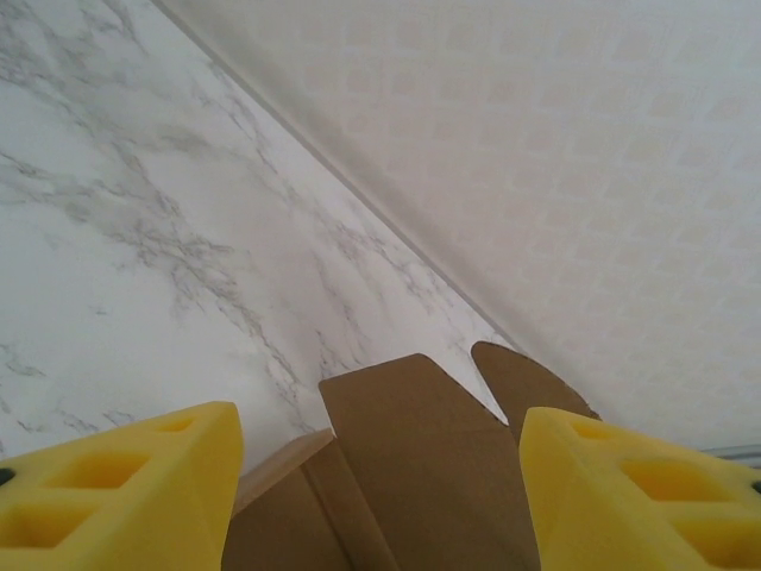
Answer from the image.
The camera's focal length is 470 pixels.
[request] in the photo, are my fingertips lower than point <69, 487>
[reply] No
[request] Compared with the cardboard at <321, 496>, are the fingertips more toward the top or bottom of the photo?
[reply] Top
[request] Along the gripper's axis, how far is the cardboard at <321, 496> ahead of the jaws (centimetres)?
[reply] 16.1 centimetres
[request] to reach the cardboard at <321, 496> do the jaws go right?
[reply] No
